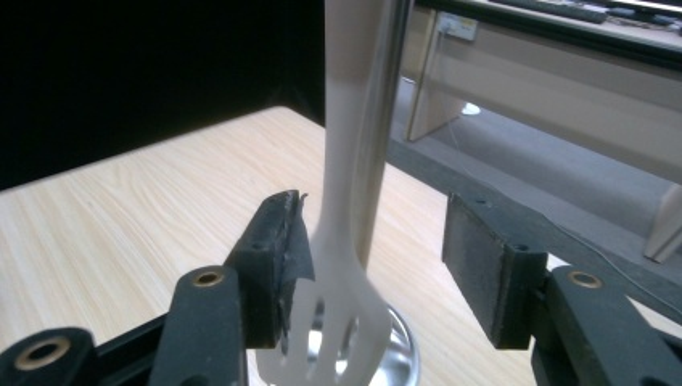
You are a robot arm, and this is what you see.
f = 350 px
[INFO] farthest of the spot at pixel x=90, y=111 and the spot at pixel x=143, y=303: The spot at pixel x=90, y=111.
[INFO] nearer to lens (the spot at pixel x=505, y=369 / the spot at pixel x=597, y=31): The spot at pixel x=505, y=369.
[INFO] estimated depth of the spot at pixel x=589, y=129: 1.514 m.
